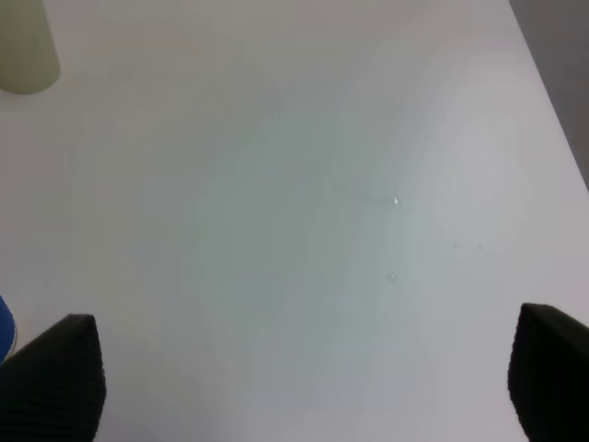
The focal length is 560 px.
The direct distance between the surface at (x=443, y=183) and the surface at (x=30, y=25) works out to 34.3cm.
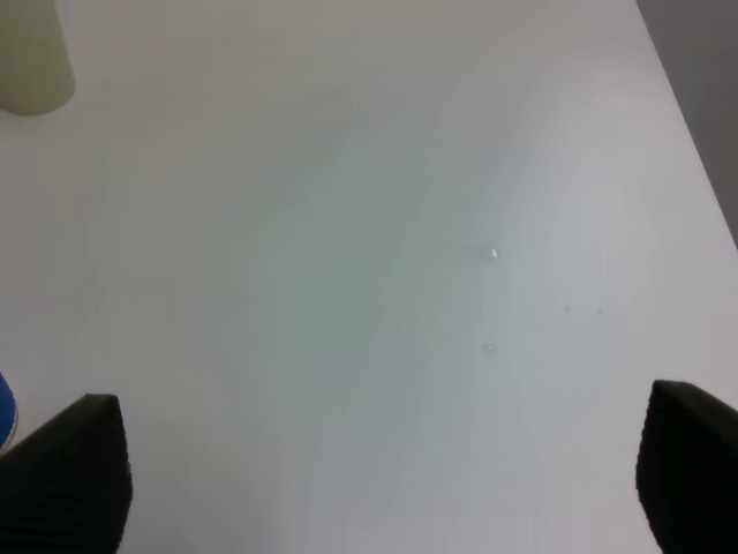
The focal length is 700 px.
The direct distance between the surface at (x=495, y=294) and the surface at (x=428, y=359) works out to 6.5cm.
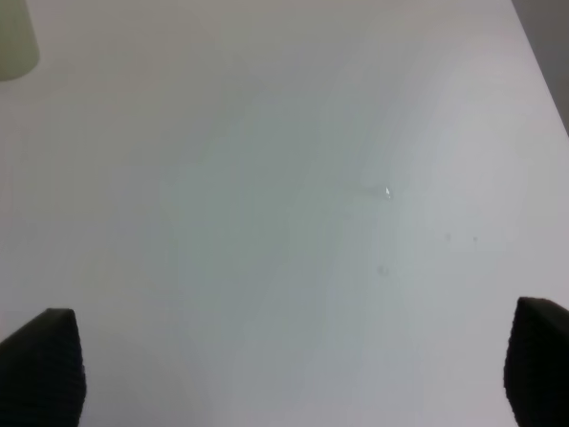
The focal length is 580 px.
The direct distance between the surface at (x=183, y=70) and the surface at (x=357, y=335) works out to 27.3cm.
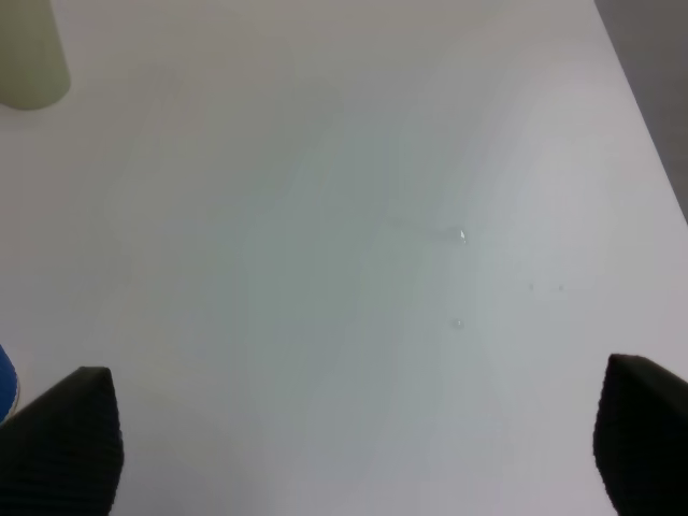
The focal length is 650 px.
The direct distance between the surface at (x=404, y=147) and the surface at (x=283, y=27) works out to 16.7cm.
